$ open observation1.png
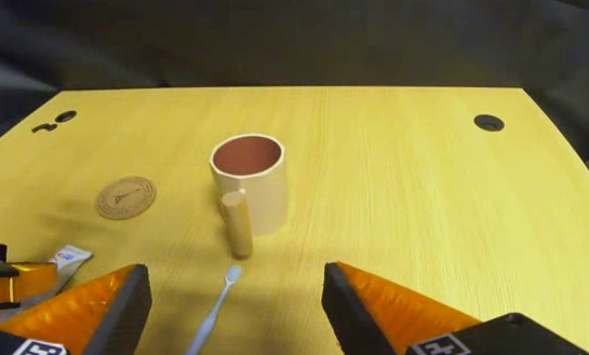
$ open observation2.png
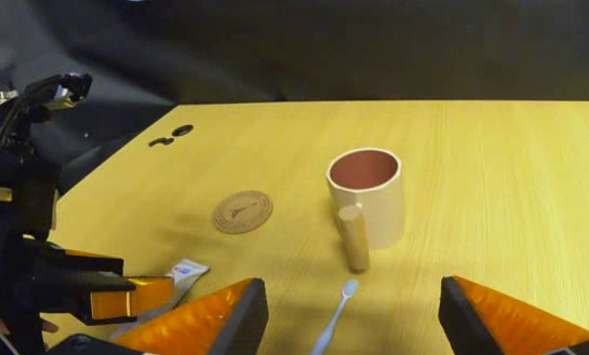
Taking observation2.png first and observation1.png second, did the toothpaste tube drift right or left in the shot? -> left
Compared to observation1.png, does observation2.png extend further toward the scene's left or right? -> left
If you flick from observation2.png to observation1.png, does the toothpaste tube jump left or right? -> left
